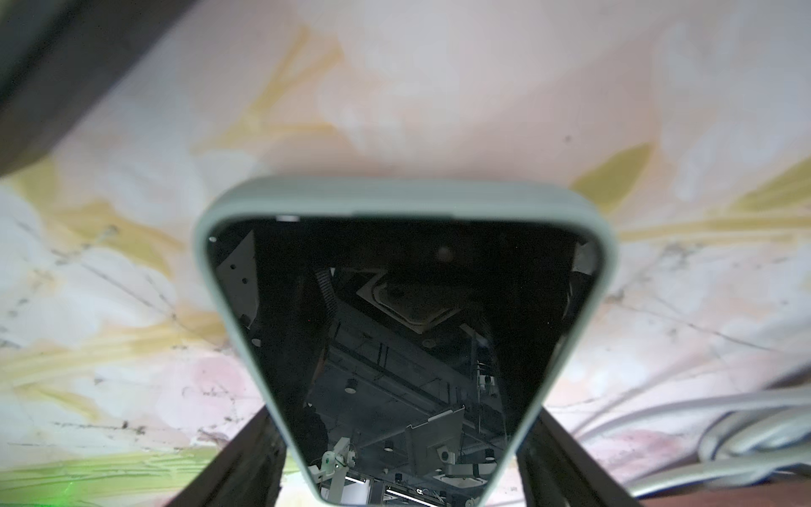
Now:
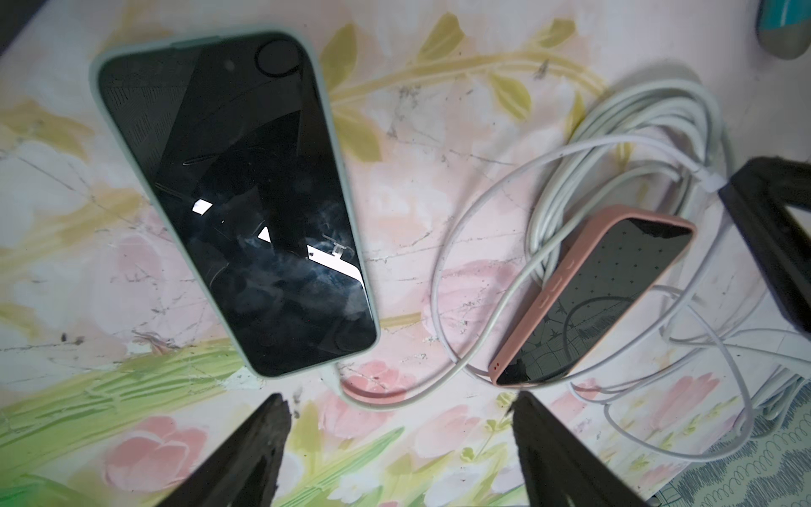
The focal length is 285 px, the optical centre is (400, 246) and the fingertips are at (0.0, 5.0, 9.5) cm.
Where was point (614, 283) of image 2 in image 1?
out of view
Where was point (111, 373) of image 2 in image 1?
[171, 454]
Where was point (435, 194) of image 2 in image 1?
[630, 366]
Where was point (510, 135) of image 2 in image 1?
[798, 318]
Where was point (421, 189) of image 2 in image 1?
[615, 359]
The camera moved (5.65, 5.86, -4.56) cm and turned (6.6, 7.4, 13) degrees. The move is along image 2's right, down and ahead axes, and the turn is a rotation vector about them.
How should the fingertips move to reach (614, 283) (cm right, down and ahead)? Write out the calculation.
Match in image 1: out of view, so can't triangulate
Depth ≈ 17.4 cm
Right of the camera ≈ 13.1 cm
Down from the camera ≈ 2.1 cm
Offset = (right, down, depth) − fingertips = (13.1, 2.1, 17.4) − (0.0, 5.0, 9.5) = (13.1, -2.9, 7.9) cm
Would the fingertips close on that exact spot? no
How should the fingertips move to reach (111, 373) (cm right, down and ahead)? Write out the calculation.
Match in image 1: (171, 454)
Lens distortion: small
With the camera's turn undone = (171, 454) rotated by (-6.6, -7.4, -13) degrees = (143, 605)
Parallax in y = 605 − 373 = 232 px
Pixels from centre = 605 − 246 = 359 px
Depth = (focal length × move down − pixels from centre × move ahead) / parallax = (285 × 5.86 − 359 × (-4.56)) / 232 = (1670.1 − (-1637.04)) / 232 = 3307.14 / 232 = 14.3 cm
Right of the camera ≈ -14.5 cm
Down from the camera ≈ 6.0 cm
Offset = (right, down, depth) − fingertips = (-14.5, 6.0, 14.3) − (0.0, 5.0, 9.5) = (-14.5, 1.0, 4.8) cm
Would the fingertips close on that exact spot? no
